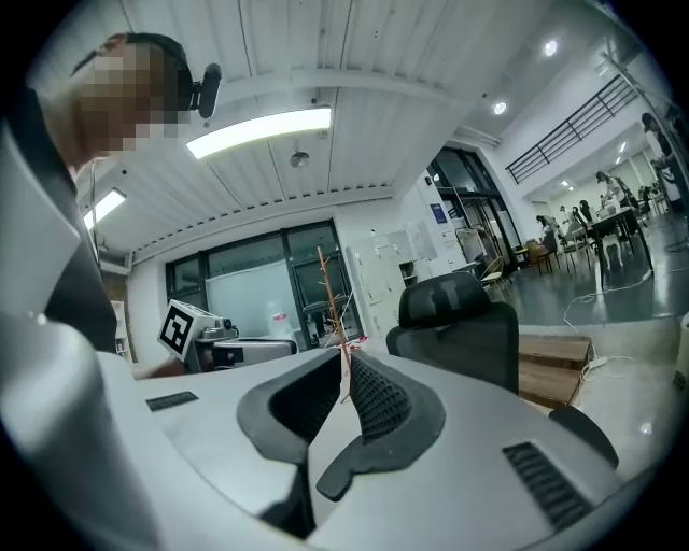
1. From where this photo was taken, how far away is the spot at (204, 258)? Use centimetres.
The depth is 260.8 centimetres.
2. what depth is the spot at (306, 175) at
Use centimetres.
Roughly 214.1 centimetres from the viewpoint.
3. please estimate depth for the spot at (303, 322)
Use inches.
Estimated at 103.6 inches.
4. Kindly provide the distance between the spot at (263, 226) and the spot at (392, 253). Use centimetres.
Around 222.9 centimetres.
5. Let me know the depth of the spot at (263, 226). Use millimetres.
That's 2650 millimetres.
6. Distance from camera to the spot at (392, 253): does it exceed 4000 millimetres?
No
